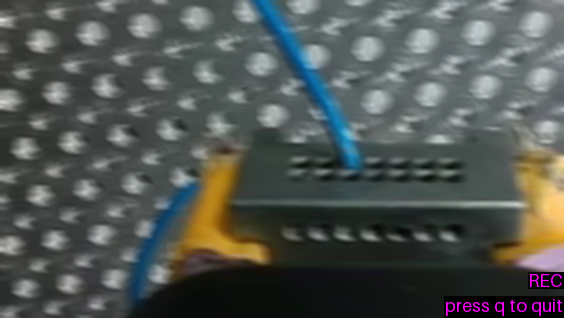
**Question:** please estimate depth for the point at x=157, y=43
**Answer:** 33.2 centimetres

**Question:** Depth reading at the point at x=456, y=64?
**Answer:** 30.7 centimetres

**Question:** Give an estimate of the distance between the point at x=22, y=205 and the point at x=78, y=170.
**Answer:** 3.3 centimetres

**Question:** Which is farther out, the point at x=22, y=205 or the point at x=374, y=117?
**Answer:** The point at x=22, y=205

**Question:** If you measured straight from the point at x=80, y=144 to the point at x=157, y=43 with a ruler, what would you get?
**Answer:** 5.8 centimetres

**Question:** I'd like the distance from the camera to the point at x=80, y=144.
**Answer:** 35.5 centimetres

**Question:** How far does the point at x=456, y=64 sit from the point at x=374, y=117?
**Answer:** 4.0 centimetres

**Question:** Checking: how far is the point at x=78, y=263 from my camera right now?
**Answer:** 37.6 centimetres

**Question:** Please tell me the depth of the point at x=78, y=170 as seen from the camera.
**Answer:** 36.0 centimetres

